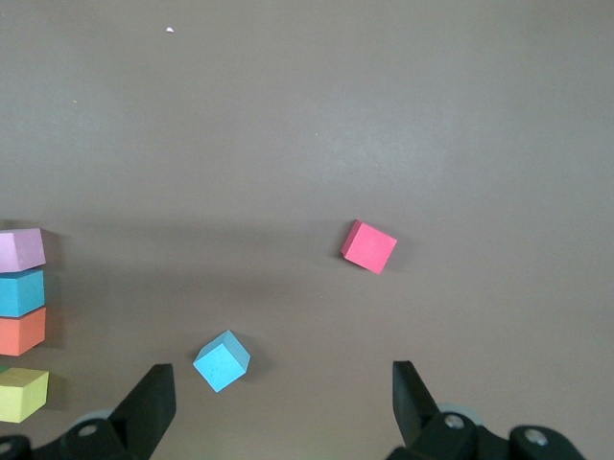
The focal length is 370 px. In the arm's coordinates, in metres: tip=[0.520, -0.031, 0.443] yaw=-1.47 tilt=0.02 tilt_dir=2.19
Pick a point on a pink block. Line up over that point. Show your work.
Pink block: pixel (367, 248)
Spot straight below the gripper: (305, 233)
Gap right in the picture ≈ 0.093 m
Gap up in the picture ≈ -0.016 m
Picture right, in the arm's axes = (cos(yaw), sin(yaw)) = (cos(-1.47), sin(-1.47)) = (0.101, -0.995)
Picture up, in the arm's axes = (-sin(yaw), cos(yaw)) = (0.995, 0.101)
Move = gap right * picture right + gap up * picture up = 0.093 * (0.101, -0.995) + (-0.016) * (0.995, 0.101) = (-0.007, -0.094) m
New position = tip + move = (0.520, -0.031) + (-0.007, -0.094) = (0.513, -0.125) m
Length of the move = sqrt((-0.007)^2 + (-0.094)^2) = 0.094 m
Already lined up (within 0.02 m)? 0.094 >= 0.02, so no
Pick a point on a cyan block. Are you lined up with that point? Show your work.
Cyan block: pixel (223, 361)
Spot straight below the gripper: (305, 233)
Gap right in the picture ≈ -0.130 m
Gap up in the picture ≈ -0.191 m
Picture right, in the arm's axes = (cos(yaw), sin(yaw)) = (cos(-1.47), sin(-1.47)) = (0.101, -0.995)
Picture up, in the arm's axes = (-sin(yaw), cos(yaw)) = (0.995, 0.101)
Move = gap right * picture right + gap up * picture up = -0.130 * (0.101, -0.995) + (-0.191) * (0.995, 0.101) = (-0.203, 0.110) m
New position = tip + move = (0.520, -0.031) + (-0.203, 0.110) = (0.317, 0.079) m
Length of the move = sqrt((-0.203)^2 + 0.110^2) = 0.231 m
Lined up (within 0.02 m)? 0.231 >= 0.02, so no
